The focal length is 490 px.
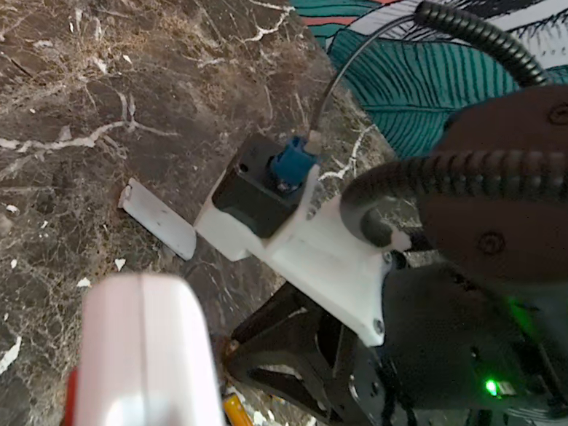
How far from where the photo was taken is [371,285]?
0.237m

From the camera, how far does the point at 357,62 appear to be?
0.731 meters

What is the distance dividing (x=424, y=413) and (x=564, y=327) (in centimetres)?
11.3

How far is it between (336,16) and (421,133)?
0.188 meters

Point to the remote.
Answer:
(140, 401)

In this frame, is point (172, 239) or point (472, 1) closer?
point (172, 239)

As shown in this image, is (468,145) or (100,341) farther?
(468,145)

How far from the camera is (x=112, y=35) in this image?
1.164 feet

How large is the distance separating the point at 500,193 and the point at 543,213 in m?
0.011

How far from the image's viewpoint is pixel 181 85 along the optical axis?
397 mm

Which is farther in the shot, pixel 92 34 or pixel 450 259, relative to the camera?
pixel 92 34

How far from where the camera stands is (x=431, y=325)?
0.233m

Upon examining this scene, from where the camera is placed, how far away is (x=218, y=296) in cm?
32.9

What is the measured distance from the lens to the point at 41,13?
30.5cm

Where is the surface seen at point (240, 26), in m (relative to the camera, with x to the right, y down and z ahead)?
(-0.047, -0.188, 0.524)

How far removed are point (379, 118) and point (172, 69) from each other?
40.9 centimetres

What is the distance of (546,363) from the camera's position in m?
0.218

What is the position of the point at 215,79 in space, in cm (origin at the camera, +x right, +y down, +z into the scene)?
(-6.3, -11.3, 44.0)
